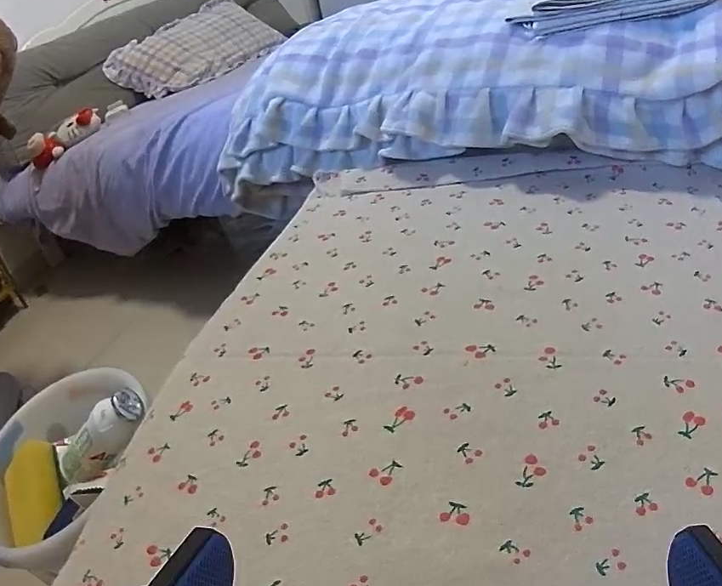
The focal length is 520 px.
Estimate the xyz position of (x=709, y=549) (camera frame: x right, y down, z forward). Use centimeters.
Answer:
(6.7, 4.8, 7.6)

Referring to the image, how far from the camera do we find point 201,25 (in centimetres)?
180.9

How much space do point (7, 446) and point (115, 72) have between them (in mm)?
1650

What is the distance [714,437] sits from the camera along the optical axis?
0.668 ft

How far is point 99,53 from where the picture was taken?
5.310ft

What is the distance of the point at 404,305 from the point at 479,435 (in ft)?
0.422

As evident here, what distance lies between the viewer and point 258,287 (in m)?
0.435

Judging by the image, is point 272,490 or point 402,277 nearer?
point 272,490

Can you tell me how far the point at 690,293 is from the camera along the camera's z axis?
0.969 ft

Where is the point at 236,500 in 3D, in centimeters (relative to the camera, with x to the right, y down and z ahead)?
(-6.8, 10.4, 25.3)

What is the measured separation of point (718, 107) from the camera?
14.19 inches

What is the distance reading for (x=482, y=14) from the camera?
0.511m

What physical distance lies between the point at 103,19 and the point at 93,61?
263 millimetres

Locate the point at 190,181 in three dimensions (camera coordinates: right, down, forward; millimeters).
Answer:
(-311, -207, 903)

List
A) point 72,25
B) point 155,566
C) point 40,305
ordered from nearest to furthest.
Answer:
point 155,566 → point 40,305 → point 72,25

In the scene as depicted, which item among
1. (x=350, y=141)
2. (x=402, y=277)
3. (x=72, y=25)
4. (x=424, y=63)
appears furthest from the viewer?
(x=72, y=25)

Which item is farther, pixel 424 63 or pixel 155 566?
pixel 424 63

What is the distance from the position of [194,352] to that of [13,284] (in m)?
1.615

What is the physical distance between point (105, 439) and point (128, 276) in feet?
3.851

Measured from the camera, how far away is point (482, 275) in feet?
1.198

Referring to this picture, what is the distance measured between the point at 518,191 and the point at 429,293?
173 millimetres

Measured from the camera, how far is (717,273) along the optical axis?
30.5 centimetres

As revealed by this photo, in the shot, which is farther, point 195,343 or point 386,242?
point 386,242
